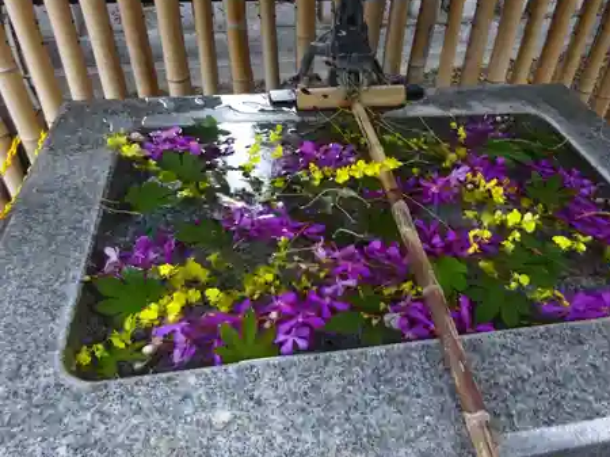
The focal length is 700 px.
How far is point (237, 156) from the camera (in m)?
1.26
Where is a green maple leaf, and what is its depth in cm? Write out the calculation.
Pixel: (128, 293)
Edges: (96, 304), (163, 285)
Apparent span = sqrt((163 - 96)^2 + (304 - 285)^2) = 70 px
True span ≈ 9.8 cm
Depth = focal length * true span / apparent span = 700 * 9.8 / 70 = 98.0 cm
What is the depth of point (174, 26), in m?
1.52
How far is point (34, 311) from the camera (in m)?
0.95
